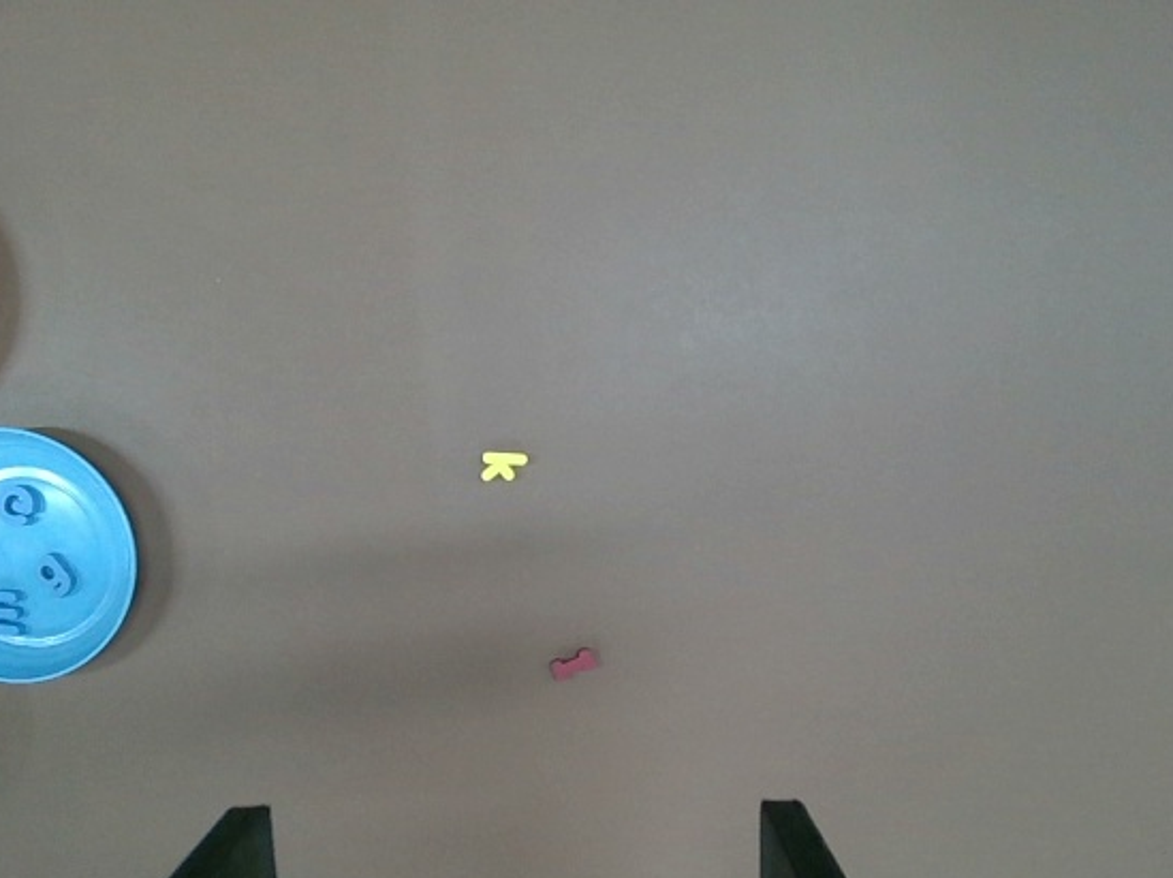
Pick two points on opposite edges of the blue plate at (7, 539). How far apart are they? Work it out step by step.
Actual size ~ 19.7 cm
Opposite edges: (9, 430), (9, 682)
Size in pixels = 682 - 430 = 252 px
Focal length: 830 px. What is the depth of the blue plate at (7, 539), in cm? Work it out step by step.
Depth = focal length * actual size / size in pixels = 830 * 19.7 / 252 = 64.9 cm
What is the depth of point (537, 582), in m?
0.644
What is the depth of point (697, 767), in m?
0.660
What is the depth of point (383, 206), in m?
0.610
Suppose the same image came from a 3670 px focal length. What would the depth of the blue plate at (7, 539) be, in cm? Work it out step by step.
Depth = focal length * actual size / size in pixels = 3670 * 19.7 / 252 = 286.9 cm
